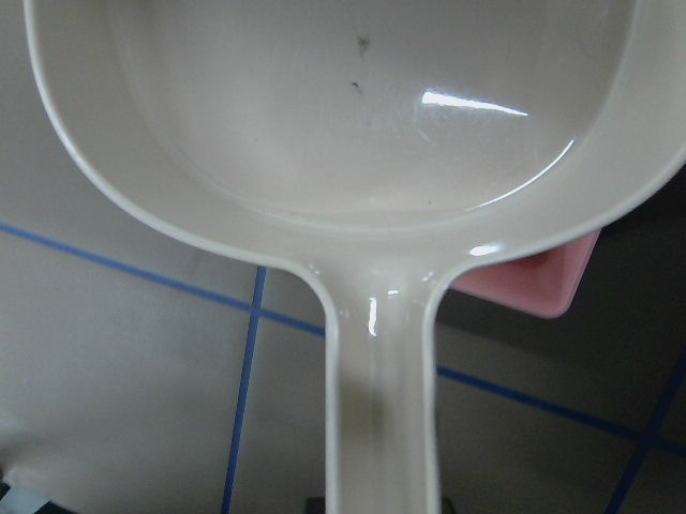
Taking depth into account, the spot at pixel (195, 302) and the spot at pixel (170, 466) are 24 centimeters apart.
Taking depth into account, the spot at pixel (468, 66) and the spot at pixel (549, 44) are 3 centimeters apart.
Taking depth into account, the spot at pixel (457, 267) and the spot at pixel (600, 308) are 36 centimeters apart.
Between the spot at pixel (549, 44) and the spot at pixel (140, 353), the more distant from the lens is the spot at pixel (140, 353).
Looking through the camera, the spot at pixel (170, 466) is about 63 centimeters away.
